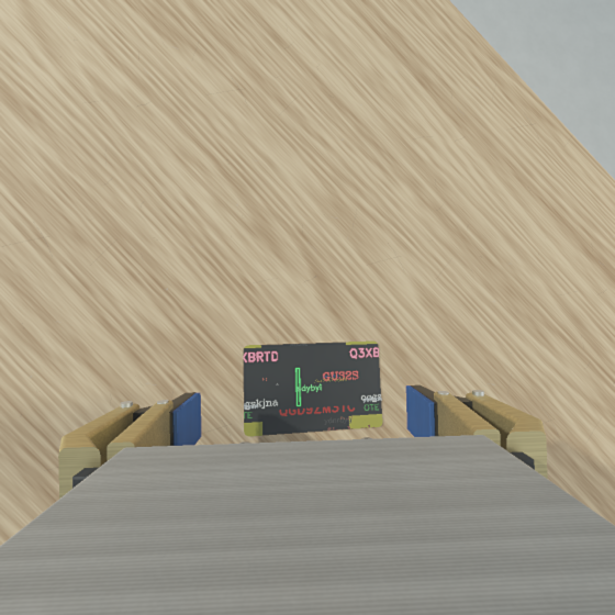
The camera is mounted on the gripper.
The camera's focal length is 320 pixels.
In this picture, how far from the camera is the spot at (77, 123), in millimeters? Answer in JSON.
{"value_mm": 200}
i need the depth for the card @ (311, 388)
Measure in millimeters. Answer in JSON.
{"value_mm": 201}
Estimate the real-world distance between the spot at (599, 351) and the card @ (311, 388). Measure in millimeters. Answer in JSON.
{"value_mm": 210}
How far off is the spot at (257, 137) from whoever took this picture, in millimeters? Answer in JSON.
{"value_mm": 215}
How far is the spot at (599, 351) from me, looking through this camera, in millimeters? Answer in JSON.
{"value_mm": 233}
